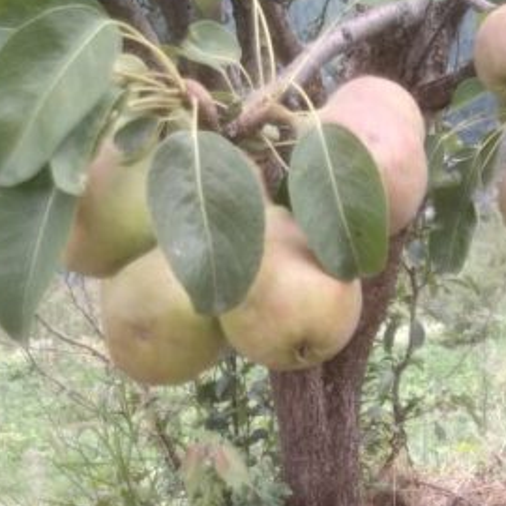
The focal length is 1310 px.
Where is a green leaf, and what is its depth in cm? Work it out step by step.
Location: (207, 218)
Edge pixels: (190, 130), (225, 312)
Apparent size = √((225 - 190)² + (312 - 130)²) = 185 px
Real size ≈ 8.3 cm
Depth = focal length · real size / apparent size = 1310 · 8.3 / 185 = 58.8 cm
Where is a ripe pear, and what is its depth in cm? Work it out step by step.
Location: (293, 304)
Edge pixels: (285, 208), (293, 372)
Apparent size = √((293 - 285)² + (372 - 208)²) = 164 px
Real size ≈ 7.9 cm
Depth = focal length · real size / apparent size = 1310 · 7.9 / 164 = 63.1 cm
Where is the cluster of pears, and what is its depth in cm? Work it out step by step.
Location: (285, 268)
Edge pixels: (102, 321), (424, 167)
Apparent size = √((424 - 102)² + (321 - 167)²) = 357 px
Real size ≈ 17.3 cm
Depth = focal length · real size / apparent size = 1310 · 17.3 / 357 = 63.5 cm
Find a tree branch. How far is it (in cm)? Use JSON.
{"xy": [349, 44], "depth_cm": 72.0}
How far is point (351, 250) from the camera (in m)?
0.628
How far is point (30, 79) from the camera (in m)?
0.595
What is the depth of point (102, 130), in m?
0.614
